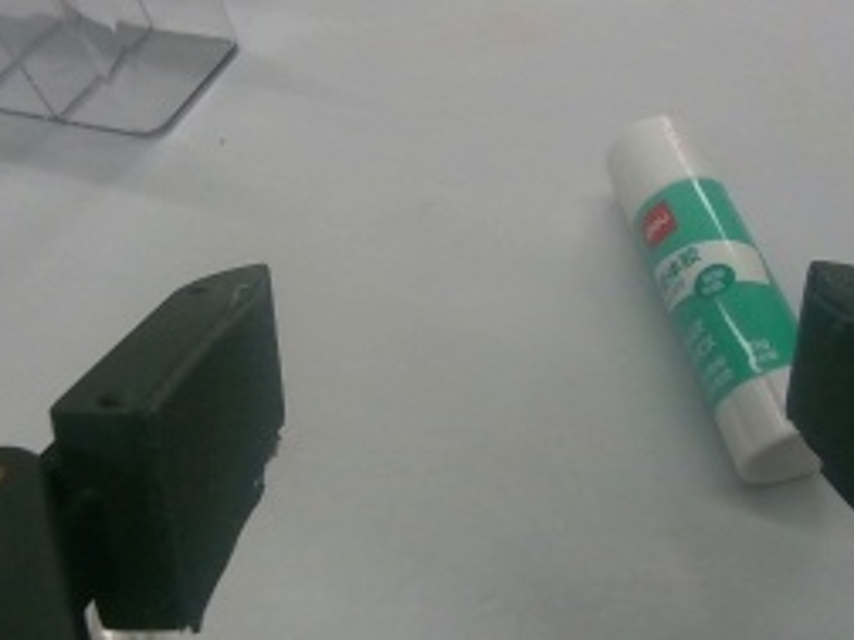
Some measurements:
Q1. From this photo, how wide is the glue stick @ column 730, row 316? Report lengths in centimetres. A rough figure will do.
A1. 2 centimetres, roughly.

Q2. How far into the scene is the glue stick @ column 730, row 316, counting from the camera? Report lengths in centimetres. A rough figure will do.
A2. Its depth is about 16 centimetres.

